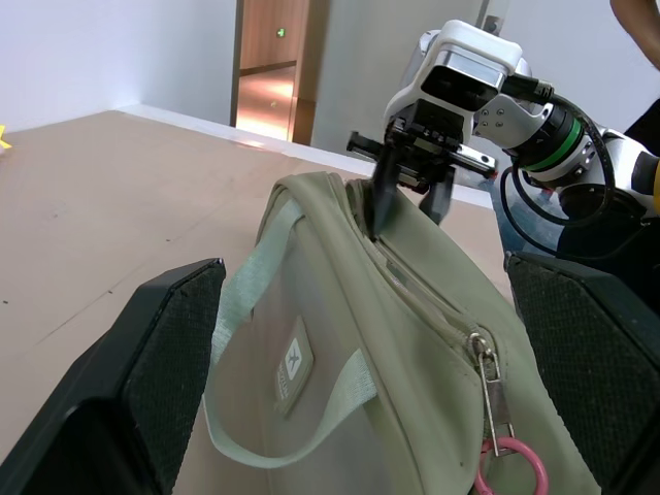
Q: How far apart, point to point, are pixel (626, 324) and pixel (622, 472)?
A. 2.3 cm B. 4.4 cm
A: A. 2.3 cm
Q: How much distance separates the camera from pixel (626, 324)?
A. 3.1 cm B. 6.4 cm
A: B. 6.4 cm
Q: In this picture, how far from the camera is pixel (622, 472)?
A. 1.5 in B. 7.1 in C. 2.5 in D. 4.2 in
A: C. 2.5 in
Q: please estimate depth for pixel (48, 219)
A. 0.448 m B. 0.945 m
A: A. 0.448 m
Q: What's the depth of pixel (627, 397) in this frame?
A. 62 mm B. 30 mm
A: A. 62 mm
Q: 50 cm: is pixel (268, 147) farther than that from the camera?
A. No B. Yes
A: B. Yes
